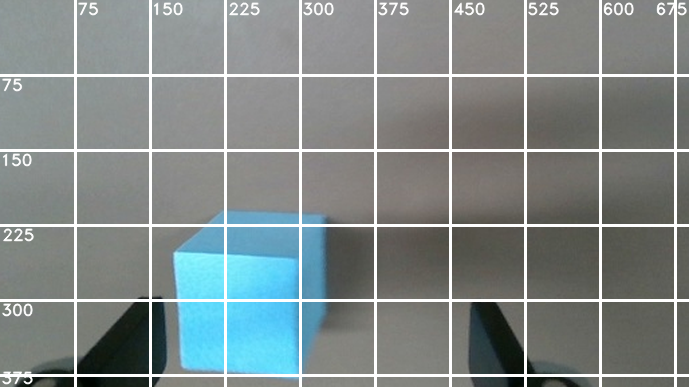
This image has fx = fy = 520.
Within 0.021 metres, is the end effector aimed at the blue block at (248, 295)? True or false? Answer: False.
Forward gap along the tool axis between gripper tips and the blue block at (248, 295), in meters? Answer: 0.059 metres.
